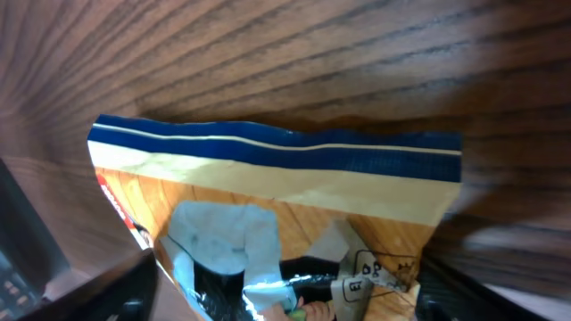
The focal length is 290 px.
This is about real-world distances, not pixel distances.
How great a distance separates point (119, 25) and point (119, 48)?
0.036ft

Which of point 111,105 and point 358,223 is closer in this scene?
point 358,223

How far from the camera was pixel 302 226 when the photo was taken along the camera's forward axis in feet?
0.240

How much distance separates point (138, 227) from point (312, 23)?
0.088m

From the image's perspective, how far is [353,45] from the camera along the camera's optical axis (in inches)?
3.07

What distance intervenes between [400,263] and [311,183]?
0.028 metres

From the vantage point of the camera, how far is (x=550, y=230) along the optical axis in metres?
0.072

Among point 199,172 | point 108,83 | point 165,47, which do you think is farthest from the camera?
point 108,83

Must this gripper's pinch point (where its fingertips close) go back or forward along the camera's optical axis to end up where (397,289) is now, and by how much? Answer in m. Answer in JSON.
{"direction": "back", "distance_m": 0.024}

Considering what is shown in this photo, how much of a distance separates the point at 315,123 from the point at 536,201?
2.42 inches

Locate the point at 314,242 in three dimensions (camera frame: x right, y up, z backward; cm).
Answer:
(0.8, -2.1, -7.1)

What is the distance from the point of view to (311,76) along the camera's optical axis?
0.289 ft

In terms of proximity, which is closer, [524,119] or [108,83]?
[524,119]

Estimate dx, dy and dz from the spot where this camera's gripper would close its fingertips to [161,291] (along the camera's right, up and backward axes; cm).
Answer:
(-9.7, -7.1, -13.7)

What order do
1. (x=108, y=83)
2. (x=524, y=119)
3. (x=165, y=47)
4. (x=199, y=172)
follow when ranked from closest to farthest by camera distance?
(x=524, y=119), (x=199, y=172), (x=165, y=47), (x=108, y=83)

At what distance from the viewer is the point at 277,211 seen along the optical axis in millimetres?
76

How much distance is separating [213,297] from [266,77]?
0.228 feet

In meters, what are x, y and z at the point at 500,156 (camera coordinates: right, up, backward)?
(0.054, 0.001, -0.071)

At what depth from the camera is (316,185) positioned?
7.4 centimetres

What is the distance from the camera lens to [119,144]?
3.98 inches

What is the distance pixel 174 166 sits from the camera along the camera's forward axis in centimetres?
9.0

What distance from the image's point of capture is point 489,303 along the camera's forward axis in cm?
6.1

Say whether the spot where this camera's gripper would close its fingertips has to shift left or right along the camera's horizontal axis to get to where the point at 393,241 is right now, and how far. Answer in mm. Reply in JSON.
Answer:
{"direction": "right", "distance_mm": 26}

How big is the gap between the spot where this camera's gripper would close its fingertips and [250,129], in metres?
0.046

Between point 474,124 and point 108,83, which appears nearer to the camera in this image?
point 474,124

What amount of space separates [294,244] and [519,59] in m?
0.065

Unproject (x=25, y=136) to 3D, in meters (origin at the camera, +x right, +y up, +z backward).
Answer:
(-0.222, 0.019, -0.247)
